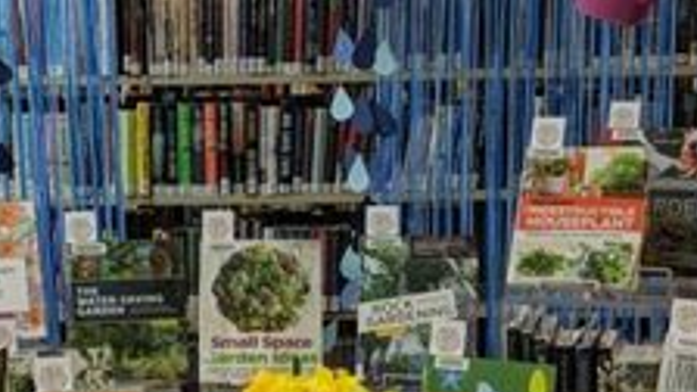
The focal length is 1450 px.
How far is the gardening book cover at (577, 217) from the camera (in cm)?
235.2
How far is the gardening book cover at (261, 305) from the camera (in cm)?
227.0
